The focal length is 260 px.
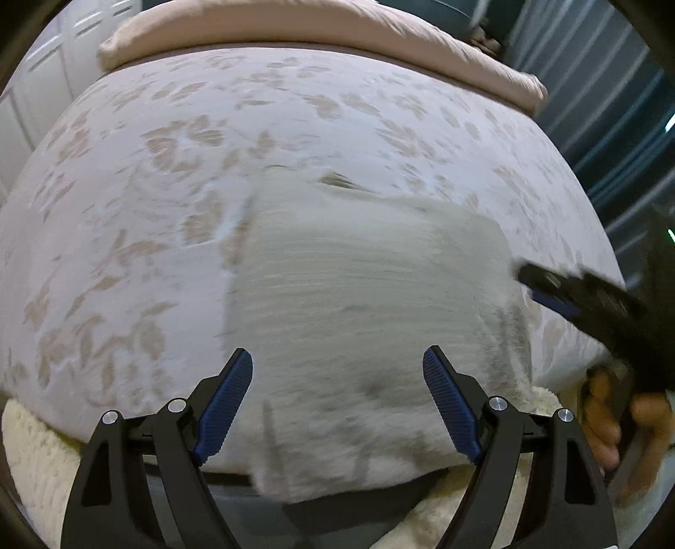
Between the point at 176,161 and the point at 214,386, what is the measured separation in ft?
0.996

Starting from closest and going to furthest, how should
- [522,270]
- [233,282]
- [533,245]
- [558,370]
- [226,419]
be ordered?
[226,419] < [522,270] < [233,282] < [558,370] < [533,245]

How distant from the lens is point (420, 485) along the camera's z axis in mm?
179

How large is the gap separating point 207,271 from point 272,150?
17.6cm

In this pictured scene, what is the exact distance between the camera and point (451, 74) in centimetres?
61.5

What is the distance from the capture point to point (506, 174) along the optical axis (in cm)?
40.7

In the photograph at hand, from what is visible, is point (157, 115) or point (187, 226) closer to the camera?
point (187, 226)

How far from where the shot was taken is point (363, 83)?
426 mm

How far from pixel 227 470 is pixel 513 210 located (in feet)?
1.661

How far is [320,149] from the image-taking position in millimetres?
305

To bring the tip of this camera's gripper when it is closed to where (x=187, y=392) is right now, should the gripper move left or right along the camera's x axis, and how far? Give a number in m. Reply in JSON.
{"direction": "left", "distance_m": 0.123}

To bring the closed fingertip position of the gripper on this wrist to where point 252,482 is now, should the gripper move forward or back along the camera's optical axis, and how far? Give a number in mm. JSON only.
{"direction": "forward", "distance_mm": 25}

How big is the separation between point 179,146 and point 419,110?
1.435 ft

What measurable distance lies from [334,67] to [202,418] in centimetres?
65.4

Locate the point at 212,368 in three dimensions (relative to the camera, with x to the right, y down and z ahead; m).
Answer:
(-0.102, 0.066, 0.183)

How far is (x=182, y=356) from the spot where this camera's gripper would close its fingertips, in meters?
0.140

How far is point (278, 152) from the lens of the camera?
28.8cm

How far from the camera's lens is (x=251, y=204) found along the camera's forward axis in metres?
0.251

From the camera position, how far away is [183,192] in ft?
0.783

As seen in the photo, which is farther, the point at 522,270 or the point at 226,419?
the point at 522,270

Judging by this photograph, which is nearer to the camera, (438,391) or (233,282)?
(438,391)

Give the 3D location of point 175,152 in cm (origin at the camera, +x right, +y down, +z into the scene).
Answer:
(-21.7, -17.4, 25.9)

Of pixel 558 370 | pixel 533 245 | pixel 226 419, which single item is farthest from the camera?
pixel 533 245

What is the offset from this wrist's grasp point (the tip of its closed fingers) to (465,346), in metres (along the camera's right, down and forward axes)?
(0.092, 0.010, 0.042)

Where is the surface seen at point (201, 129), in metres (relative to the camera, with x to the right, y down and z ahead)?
(-0.198, -0.221, 0.284)

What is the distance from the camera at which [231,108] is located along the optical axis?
313mm

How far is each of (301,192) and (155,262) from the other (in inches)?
6.07
